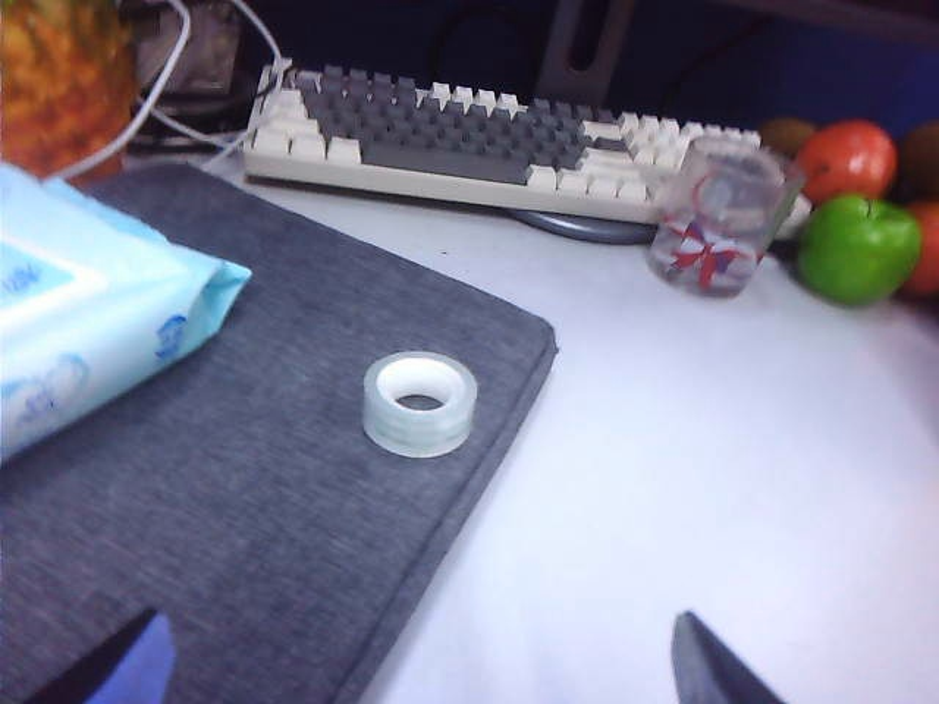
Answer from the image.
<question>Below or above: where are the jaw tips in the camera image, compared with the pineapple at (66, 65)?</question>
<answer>Below</answer>
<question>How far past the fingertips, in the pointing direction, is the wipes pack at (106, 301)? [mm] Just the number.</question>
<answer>152</answer>
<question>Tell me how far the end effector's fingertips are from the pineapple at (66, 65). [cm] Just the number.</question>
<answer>38.3</answer>
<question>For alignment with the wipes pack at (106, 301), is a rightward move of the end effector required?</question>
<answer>No</answer>
